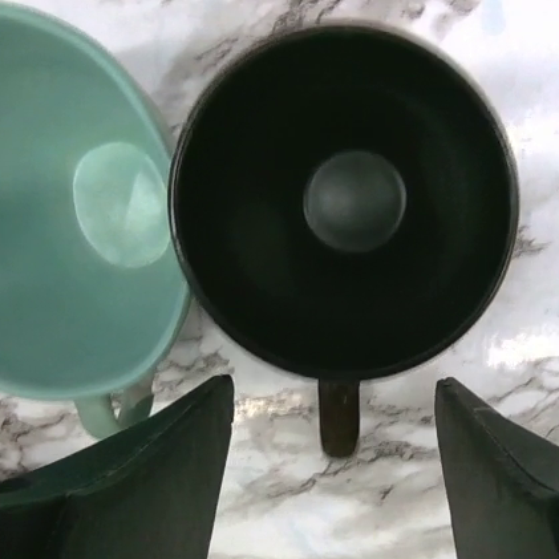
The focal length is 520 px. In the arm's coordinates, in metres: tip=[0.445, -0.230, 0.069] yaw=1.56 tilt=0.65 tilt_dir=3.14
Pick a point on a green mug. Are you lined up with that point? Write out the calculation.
Green mug: at (57, 298)
Going straight down, the gripper lands at: (333, 390)
Error right in the picture: about -0.089 m
Error up in the picture: about 0.023 m
Picture right, in the arm's axes = (cos(yaw), sin(yaw)) = (cos(1.56), sin(1.56)) = (0.011, 1.000)
Picture up, in the arm's axes = (-sin(yaw), cos(yaw)) = (-1.000, 0.011)
Move = error right * picture right + error up * picture up = -0.089 * (0.011, 1.000) + 0.023 * (-1.000, 0.011) = (-0.024, -0.089) m
Target = tip + move = (0.445, -0.230) + (-0.024, -0.089) = (0.421, -0.319) m
Distance to move = sqrt((-0.024)^2 + (-0.089)^2) = 0.092 m
Lined up (within 0.02 m)? 0.092 >= 0.02, so no
